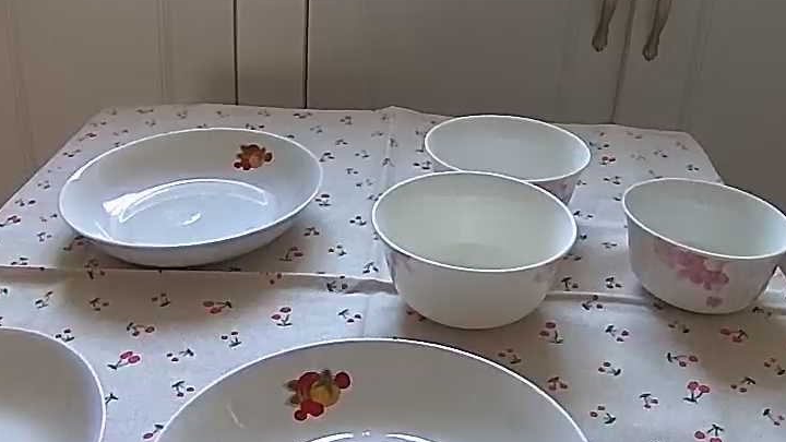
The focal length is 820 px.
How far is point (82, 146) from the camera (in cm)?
63.1
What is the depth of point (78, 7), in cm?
86.1
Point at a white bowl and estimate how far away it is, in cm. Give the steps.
Pixel: (681, 265)
Opposite edges: (628, 233), (778, 260)
Apparent size = √((778 - 628)² + (260 - 233)²) = 152 px
Real size ≈ 8.7 cm
Distance from the camera = focal length × real size / apparent size = 820 × 8.7 / 152 = 46.9 cm
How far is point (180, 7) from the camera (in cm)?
87.3
